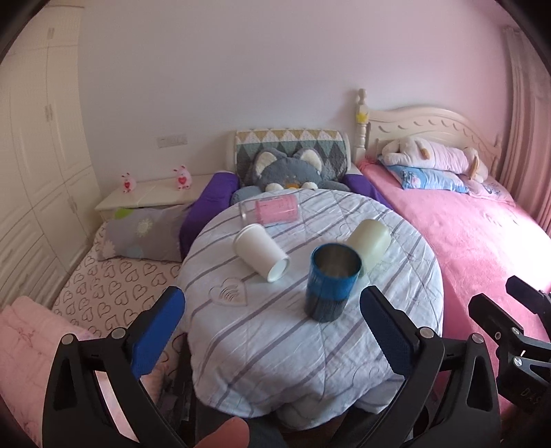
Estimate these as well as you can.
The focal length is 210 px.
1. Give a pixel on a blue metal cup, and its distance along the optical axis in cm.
(x=331, y=283), 24.0 centimetres
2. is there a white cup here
Yep
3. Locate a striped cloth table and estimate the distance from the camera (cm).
(x=262, y=338), 27.9 centimetres
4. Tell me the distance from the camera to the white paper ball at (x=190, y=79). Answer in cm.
No white paper ball visible
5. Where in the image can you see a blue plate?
Not in this picture
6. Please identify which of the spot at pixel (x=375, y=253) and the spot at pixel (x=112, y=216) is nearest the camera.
The spot at pixel (x=375, y=253)
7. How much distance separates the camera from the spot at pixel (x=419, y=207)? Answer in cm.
84.9 centimetres
